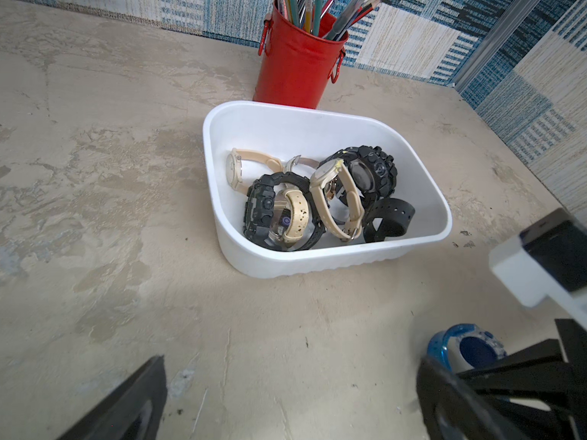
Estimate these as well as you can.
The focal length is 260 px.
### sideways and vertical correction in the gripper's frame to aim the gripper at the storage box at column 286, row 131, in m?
left: 0.007 meters, then up: 0.043 meters

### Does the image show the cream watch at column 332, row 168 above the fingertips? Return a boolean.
true

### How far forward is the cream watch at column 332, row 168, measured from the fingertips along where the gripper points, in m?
0.167 meters

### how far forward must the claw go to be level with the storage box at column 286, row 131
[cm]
23.2 centimeters

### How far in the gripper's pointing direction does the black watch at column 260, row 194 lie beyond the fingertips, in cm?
13.8 centimeters

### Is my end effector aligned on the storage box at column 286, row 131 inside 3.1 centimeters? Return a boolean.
false

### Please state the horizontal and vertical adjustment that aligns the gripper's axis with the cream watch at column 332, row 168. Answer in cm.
right: 3.5 centimeters, then up: 2.3 centimeters

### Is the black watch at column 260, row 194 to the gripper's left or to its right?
left

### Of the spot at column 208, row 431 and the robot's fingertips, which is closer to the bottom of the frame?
the spot at column 208, row 431

